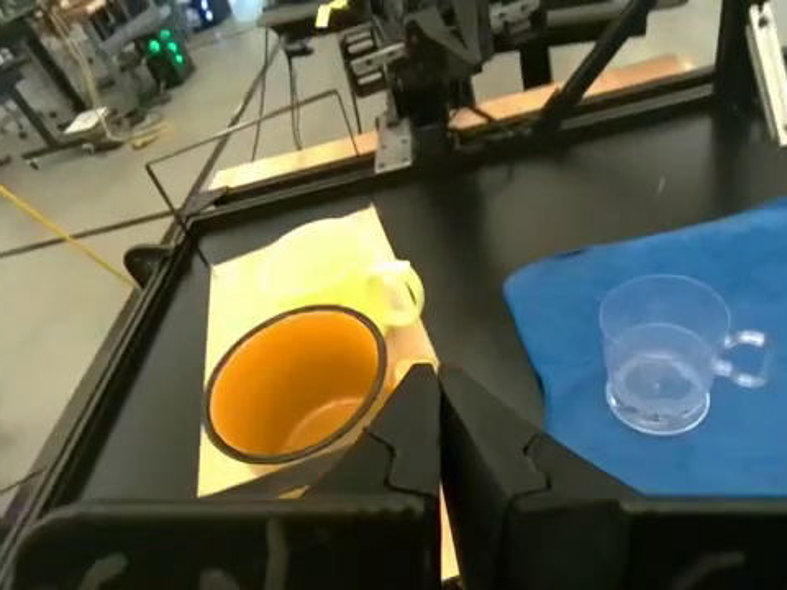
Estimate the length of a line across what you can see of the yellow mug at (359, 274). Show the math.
True size ≈ 12.2 cm
Opposite edges: (267, 255), (421, 287)
Size in pixels = √((421 − 267)² + (287 − 255)²) = 157 px
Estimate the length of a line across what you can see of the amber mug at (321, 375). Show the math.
True size ≈ 10.7 cm
Opposite edges: (204, 415), (386, 354)
Size in pixels = √((386 − 204)² + (415 − 354)²) = 192 px
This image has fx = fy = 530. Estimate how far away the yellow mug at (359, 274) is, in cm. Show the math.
Distance from the camera = focal length × true size / size in pixels = 530 × 12.2 / 157 = 41.2 cm
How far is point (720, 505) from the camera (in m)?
0.035
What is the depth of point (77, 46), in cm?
347.9
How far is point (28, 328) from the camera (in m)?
2.253
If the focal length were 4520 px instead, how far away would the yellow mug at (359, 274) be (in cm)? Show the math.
Distance from the camera = focal length × true size / size in pixels = 4520 × 12.2 / 157 = 351.2 cm
